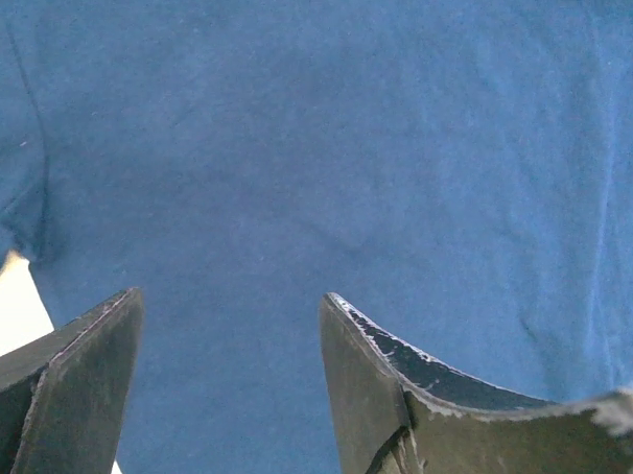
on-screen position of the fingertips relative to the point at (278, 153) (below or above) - below
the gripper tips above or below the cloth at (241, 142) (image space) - below
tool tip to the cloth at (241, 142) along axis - 4.3 inches
